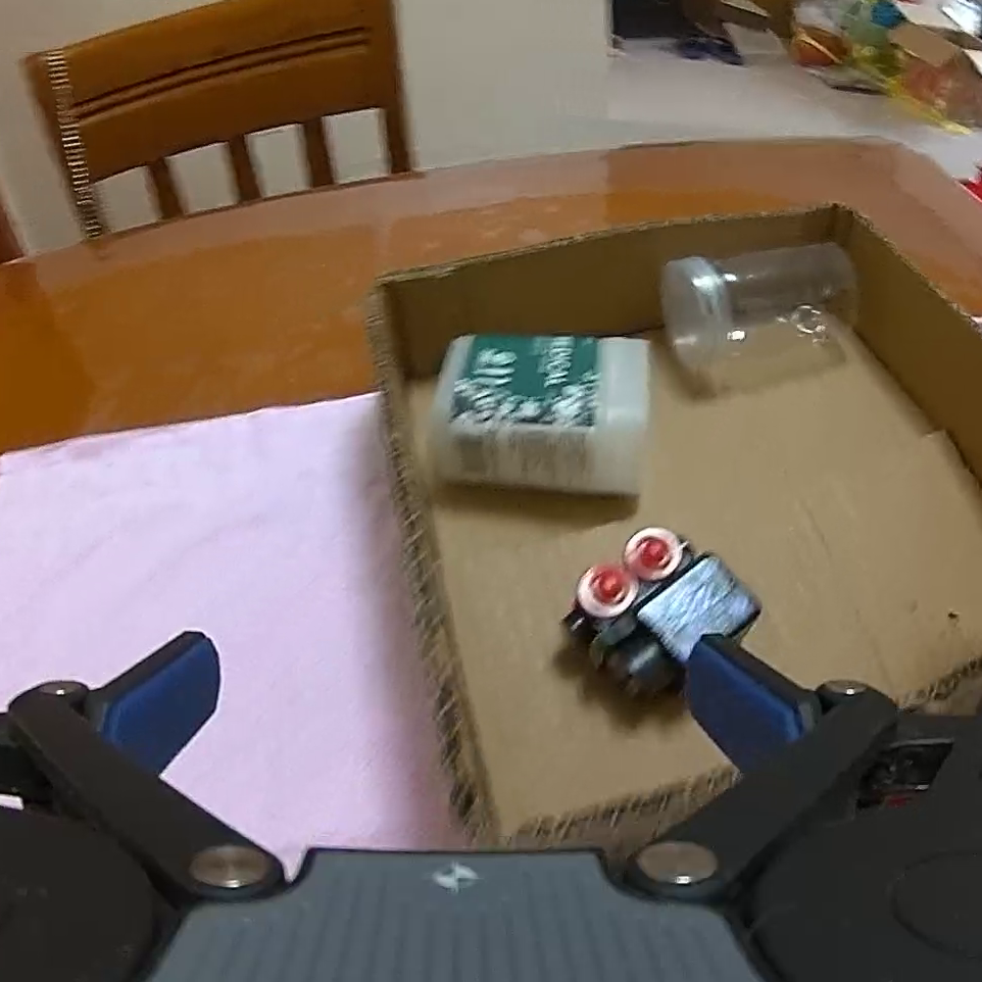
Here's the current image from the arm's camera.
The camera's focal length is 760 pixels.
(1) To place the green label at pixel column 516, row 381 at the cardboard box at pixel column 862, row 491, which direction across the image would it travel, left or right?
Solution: right
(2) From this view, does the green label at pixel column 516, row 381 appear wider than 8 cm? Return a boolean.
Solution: false
